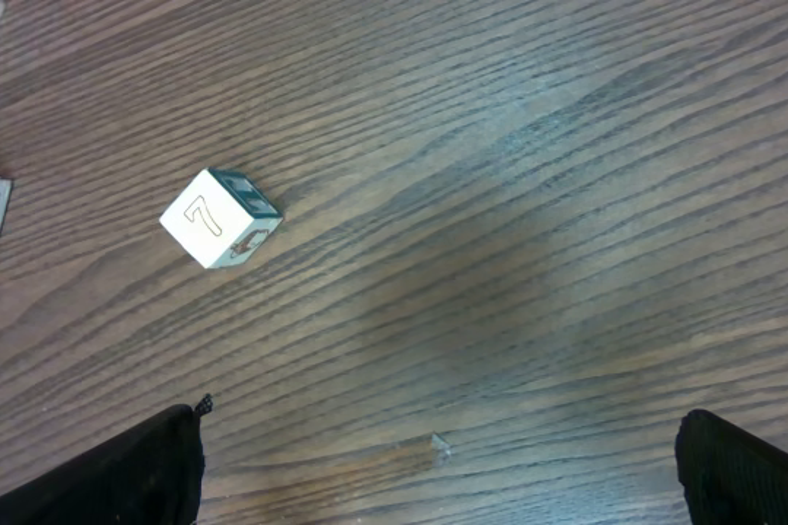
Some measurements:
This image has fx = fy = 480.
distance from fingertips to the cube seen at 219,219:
141 mm
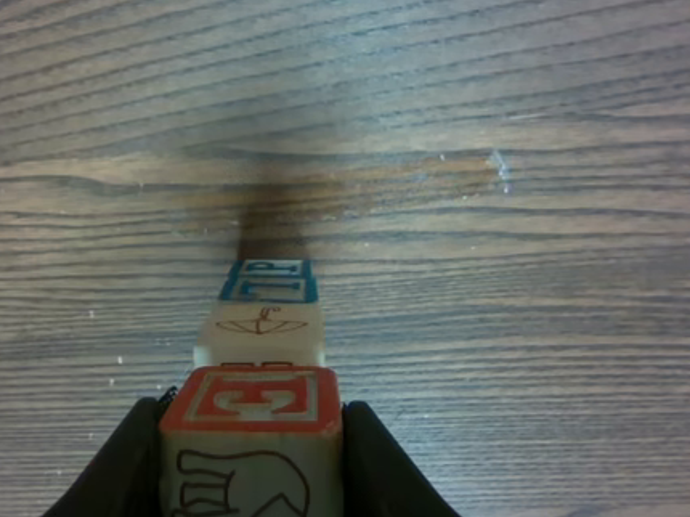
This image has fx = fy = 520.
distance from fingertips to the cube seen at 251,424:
16 mm
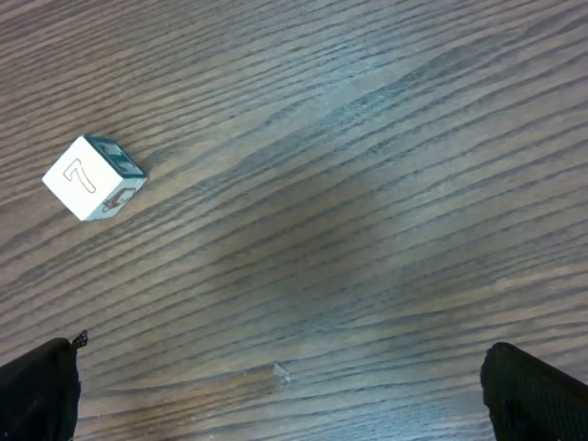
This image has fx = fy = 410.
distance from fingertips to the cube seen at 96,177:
140 mm
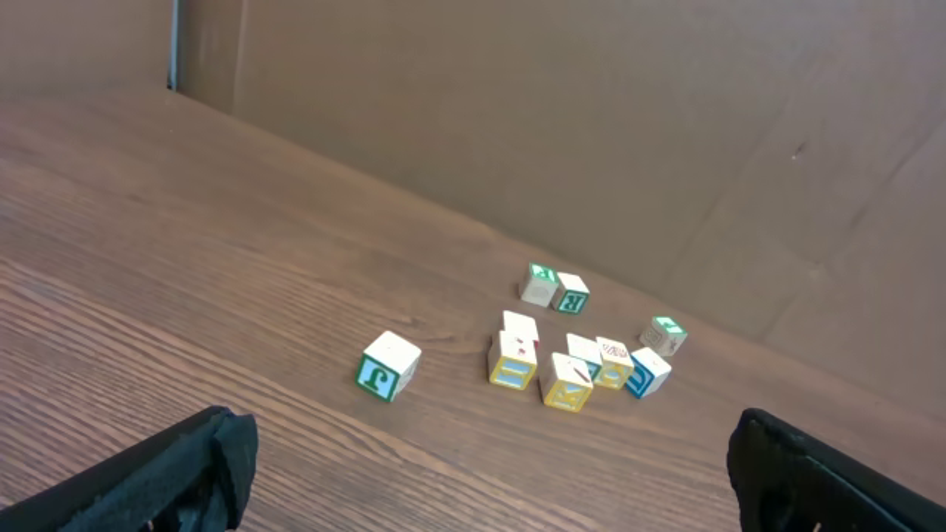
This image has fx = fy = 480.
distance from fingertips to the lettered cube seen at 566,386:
284 mm
